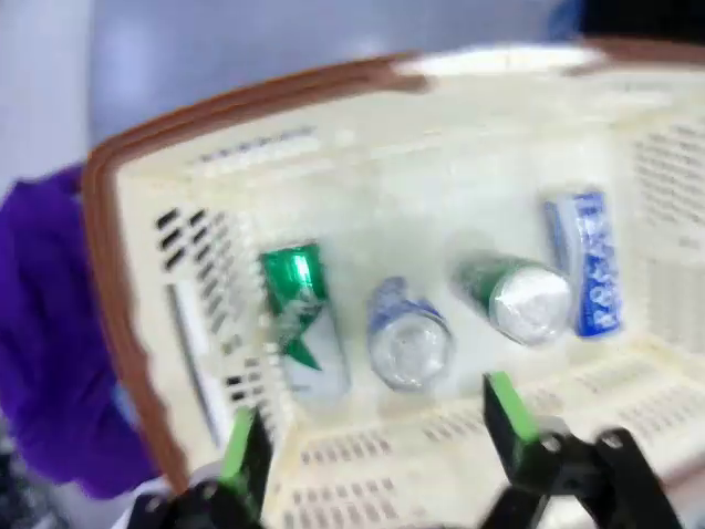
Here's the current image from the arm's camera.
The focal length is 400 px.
Operator: Compare the depth of the blue can near x=586, y=265 and the point at x=123, y=369; which is closer to the camera? Use a full sentence.
Robot: Of the blue can near x=586, y=265 and the point at x=123, y=369, the one in front from the camera's view is the point at x=123, y=369.
Operator: What's the range from the camera to the point at x=356, y=114? Round it. Use a full sentence.
Robot: Along the camera's viewing axis, the point at x=356, y=114 is 0.18m out.
Operator: how far is it the point at x=356, y=114 to the blue can near x=586, y=265
Round it. Use a full sentence.
Robot: Measured point to point, the point at x=356, y=114 and the blue can near x=586, y=265 are 0.23m apart.
Operator: Is the camera more than 0.6m away from the point at x=238, y=165? Answer yes or no.
Robot: No
Operator: How far is the point at x=281, y=487 from me, looking through this camera? Round it. Use a full sentence.
Robot: The image puts the point at x=281, y=487 at a depth of 0.28m.
Operator: Checking: how far is the point at x=70, y=441 from my camera right now? Round it. Use a full sentence.
Robot: The point at x=70, y=441 sits 0.57m from the camera.
Operator: At what distance from the camera does the point at x=600, y=455 appear? Round it. Use a full sentence.
Robot: The z-distance from the camera to the point at x=600, y=455 is 0.08m.
Operator: what depth is the point at x=334, y=43 at
Round it. Use a full sentence.
Robot: In this image, the depth of the point at x=334, y=43 is roughly 1.17m.
